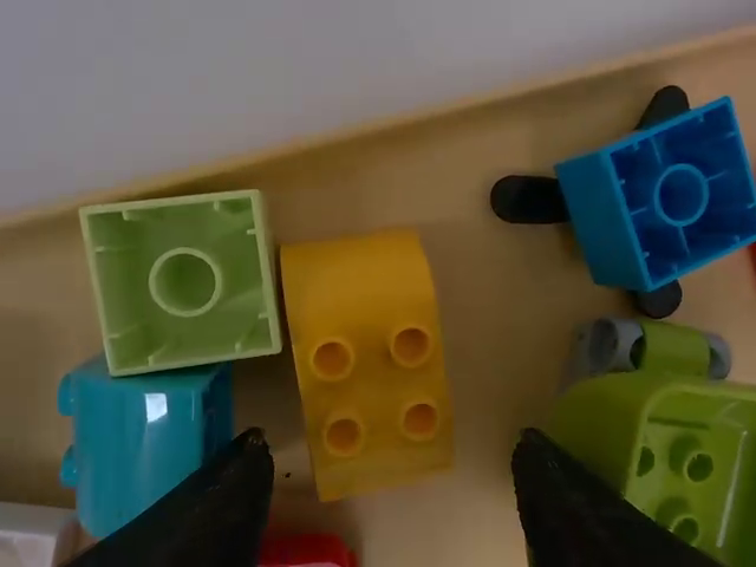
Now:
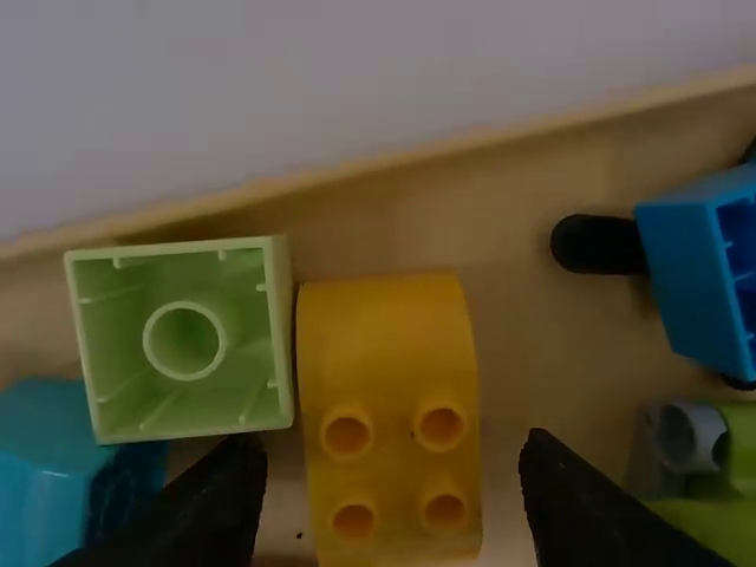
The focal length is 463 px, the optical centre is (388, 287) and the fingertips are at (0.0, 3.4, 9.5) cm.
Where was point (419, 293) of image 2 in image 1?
[385, 244]
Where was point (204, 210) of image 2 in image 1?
[198, 172]
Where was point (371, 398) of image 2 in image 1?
[350, 328]
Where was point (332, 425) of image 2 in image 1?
[318, 351]
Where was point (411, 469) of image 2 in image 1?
[389, 385]
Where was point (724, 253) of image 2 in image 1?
[620, 189]
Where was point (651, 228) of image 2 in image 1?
[567, 181]
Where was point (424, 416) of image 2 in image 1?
[397, 336]
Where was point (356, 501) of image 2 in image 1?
[345, 415]
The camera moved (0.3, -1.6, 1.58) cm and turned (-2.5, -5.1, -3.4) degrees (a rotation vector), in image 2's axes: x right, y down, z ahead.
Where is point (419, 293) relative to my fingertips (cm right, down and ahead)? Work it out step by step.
Same point in image 1: (385, 244)
Lens distortion: small
Corrected for the turn = (385, 244) rotated by (2.5, 5.1, 3.4) degrees = (430, 224)
Shift in y = 224 − 293 = -69 px
Pixels from centre = 224 − 287 = -63 px
Depth = (focal length × move down − pixels from centre × move ahead) ÷ shift = (463 × (-1.6) − (-63) × 1.58) ÷ (-69) = (-740.8 − (-99.54)) ÷ (-69) = -641.26 ÷ (-69) = 9.3 cm
Right of the camera = (x − centre x) × depth ÷ focal length = (419 − 388) × 9.3 ÷ 463 = 0.6 cm
Down from the camera = (y − centre y) × depth ÷ focal length = (293 − 287) × 9.3 ÷ 463 = 0.1 cm
Offset = (right, down, depth) − fingertips = (0.6, 0.1, 9.3) − (0.0, 3.4, 9.5) = (0.6, -3.3, -0.2) cm
Would closing now pinch that exact spot? no
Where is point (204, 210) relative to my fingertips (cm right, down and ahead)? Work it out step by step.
Same point in image 1: (198, 172)
Lens distortion: small
Corrected for the turn = (198, 172) rotated by (2.5, 5.1, 3.4) degrees = (250, 145)
Shift in y = 145 − 210 = -65 px
Pixels from centre = 145 − 287 = -142 px
Depth = (focal length × move down − pixels from centre × move ahead) ÷ shift = (463 × (-1.6) − (-142) × 1.58) ÷ (-65) = (-740.8 − (-224.36)) ÷ (-65) = -516.44 ÷ (-65) = 7.9 cm
Right of the camera = (x − centre x) × depth ÷ focal length = (204 − 388) × 7.9 ÷ 463 = -3.1 cm
Down from the camera = (y − centre y) × depth ÷ focal length = (210 − 287) × 7.9 ÷ 463 = -1.3 cm
Offset = (right, down, depth) − fingertips = (-3.1, -1.3, 7.9) − (0.0, 3.4, 9.5) = (-3.1, -4.7, -1.6) cm
Would closing now pinch that exact spot? no
